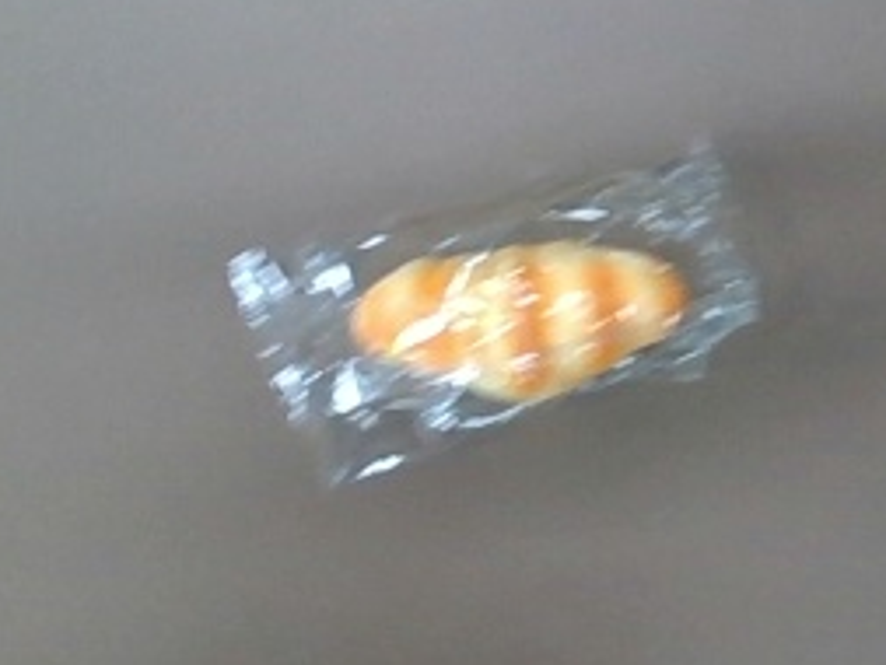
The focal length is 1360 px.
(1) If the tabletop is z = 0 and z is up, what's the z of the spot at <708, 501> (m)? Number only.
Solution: 0.000
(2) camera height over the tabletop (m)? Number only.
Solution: 0.548
